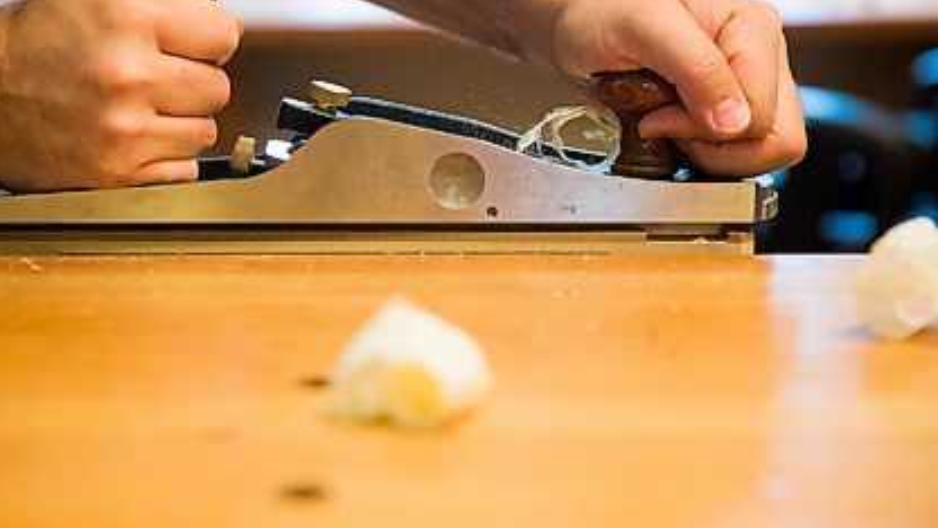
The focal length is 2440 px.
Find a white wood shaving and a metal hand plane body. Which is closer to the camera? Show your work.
White wood shaving: at (409, 371), depth ~ 79.9 cm
Metal hand plane body: at (397, 186), depth ~ 106.3 cm
Compare the depths: 79.9 < 106.3
Answer: white wood shaving
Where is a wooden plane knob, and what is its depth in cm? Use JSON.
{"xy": [630, 116], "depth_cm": 108.7}
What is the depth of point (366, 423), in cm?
79.9
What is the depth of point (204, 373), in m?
0.845
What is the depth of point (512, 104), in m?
1.145
